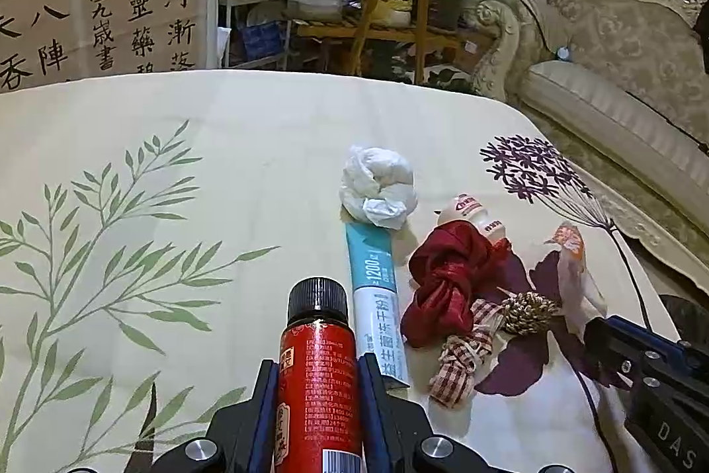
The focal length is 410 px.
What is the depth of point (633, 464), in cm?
12.9
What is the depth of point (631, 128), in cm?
102.8
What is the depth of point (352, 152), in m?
0.21
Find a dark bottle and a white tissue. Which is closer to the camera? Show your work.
Dark bottle: at (317, 420), depth ~ 9.6 cm
White tissue: at (376, 190), depth ~ 20.1 cm
Depths: 9.6 < 20.1
Closer to the camera: dark bottle
